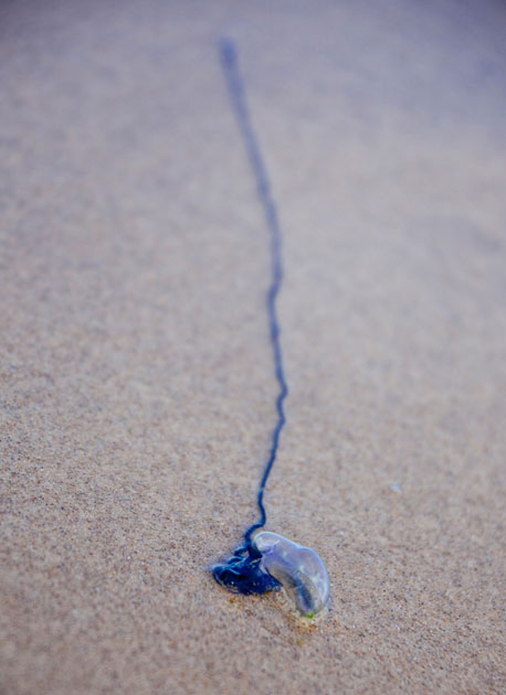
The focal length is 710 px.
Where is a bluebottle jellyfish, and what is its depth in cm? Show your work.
Location: (270, 546)
Edge pixels: (225, 39), (301, 612)
Size in the image = sqrt((301 - 225)**2 + (612 - 39)**2) = 578 px
Real size ~ 28.0 cm
Depth = focal length * real size / size in the image = 710 * 28.0 / 578 = 34.4 cm
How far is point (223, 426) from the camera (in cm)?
42.7
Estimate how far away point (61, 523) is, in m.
0.350
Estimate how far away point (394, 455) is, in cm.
43.9
